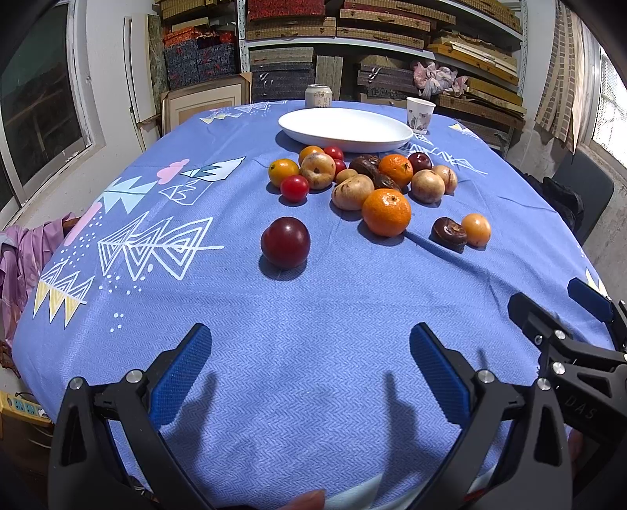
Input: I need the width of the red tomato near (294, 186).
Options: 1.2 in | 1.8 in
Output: 1.2 in
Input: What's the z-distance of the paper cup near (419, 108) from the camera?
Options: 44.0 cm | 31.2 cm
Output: 44.0 cm
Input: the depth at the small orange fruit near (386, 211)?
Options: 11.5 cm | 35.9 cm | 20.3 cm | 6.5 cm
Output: 20.3 cm
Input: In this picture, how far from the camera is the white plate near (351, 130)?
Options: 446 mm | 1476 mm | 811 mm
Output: 446 mm
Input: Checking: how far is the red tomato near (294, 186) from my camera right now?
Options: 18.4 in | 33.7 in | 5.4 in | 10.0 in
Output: 10.0 in
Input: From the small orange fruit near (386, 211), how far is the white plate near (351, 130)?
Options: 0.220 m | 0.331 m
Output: 0.331 m
